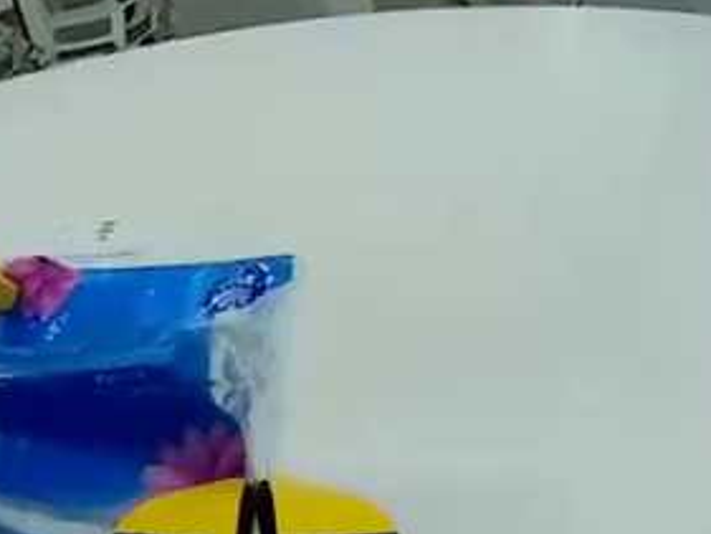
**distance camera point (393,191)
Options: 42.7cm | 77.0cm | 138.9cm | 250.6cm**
42.7cm

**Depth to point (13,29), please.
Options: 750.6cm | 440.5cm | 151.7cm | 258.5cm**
258.5cm

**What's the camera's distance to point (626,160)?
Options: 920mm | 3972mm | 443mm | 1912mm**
443mm

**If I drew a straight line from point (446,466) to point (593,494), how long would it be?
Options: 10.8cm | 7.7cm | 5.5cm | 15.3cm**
7.7cm

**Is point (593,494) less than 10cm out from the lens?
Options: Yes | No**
No

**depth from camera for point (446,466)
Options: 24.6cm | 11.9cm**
24.6cm

